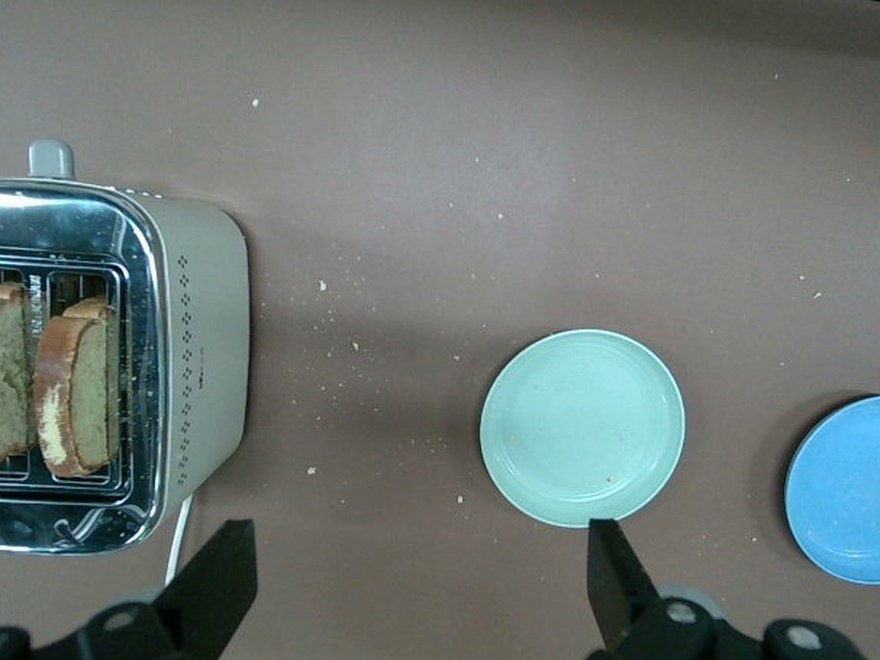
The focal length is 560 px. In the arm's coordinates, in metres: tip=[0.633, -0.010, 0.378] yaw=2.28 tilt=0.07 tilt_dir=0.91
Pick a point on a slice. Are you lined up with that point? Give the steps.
Slice: at (12, 427)
Spot straight below the gripper: (444, 320)
Error right in the image ≈ -0.266 m
Error up in the image ≈ -0.029 m
Image right, in the arm's axes = (cos(yaw), sin(yaw)) = (cos(2.28), sin(2.28)) = (-0.651, 0.759)
Image up, in the arm's axes = (-sin(yaw), cos(yaw)) = (-0.759, -0.651)
Move = error right × image right + error up × image up = -0.266 × (-0.651, 0.759) + (-0.029) × (-0.759, -0.651) = (0.195, -0.183) m
Target = tip + move = (0.633, -0.010) + (0.195, -0.183) = (0.828, -0.193) m
Length of the move = √(0.195² + (-0.183)²) = 0.267 m
Lined up (within 0.02 m)? 0.267 ≥ 0.02, so no
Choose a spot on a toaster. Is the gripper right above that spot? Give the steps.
Toaster: at (167, 261)
Spot straight below the gripper: (444, 320)
Error right in the image ≈ -0.177 m
Error up in the image ≈ 0.070 m
Image right, in the arm's axes = (cos(yaw), sin(yaw)) = (cos(2.28), sin(2.28)) = (-0.651, 0.759)
Image up, in the arm's axes = (-sin(yaw), cos(yaw)) = (-0.759, -0.651)
Move = error right × image right + error up × image up = -0.177 × (-0.651, 0.759) + 0.070 × (-0.759, -0.651) = (0.062, -0.180) m
Target = tip + move = (0.633, -0.010) + (0.062, -0.180) = (0.695, -0.190) m
Length of the move = √(0.062² + (-0.180)²) = 0.190 m
Lined up (within 0.02 m)? 0.190 ≥ 0.02, so no
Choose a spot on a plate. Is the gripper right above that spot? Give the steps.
Plate: at (582, 417)
Spot straight below the gripper: (444, 320)
Error right in the image ≈ 0.134 m
Error up in the image ≈ -0.099 m
Image right, in the arm's axes = (cos(yaw), sin(yaw)) = (cos(2.28), sin(2.28)) = (-0.651, 0.759)
Image up, in the arm's axes = (-sin(yaw), cos(yaw)) = (-0.759, -0.651)
Move = error right × image right + error up × image up = 0.134 × (-0.651, 0.759) + (-0.099) × (-0.759, -0.651) = (-0.012, 0.166) m
Target = tip + move = (0.633, -0.010) + (-0.012, 0.166) = (0.621, 0.156) m
Length of the move = √((-0.012)² + 0.166²) = 0.166 m
Lined up (within 0.02 m)? 0.166 ≥ 0.02, so no
